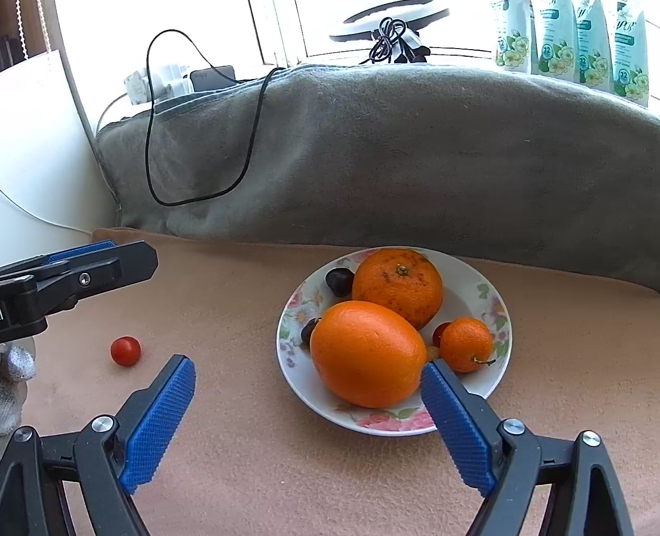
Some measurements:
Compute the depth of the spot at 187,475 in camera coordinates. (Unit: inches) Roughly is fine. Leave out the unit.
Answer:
7
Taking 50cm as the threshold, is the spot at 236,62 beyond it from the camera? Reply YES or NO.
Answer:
YES
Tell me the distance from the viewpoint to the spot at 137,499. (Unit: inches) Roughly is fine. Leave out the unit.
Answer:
6
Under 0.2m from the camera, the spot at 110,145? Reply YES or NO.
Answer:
NO
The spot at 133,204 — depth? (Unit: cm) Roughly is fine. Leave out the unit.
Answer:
43
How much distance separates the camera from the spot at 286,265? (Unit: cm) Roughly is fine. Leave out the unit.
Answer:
34
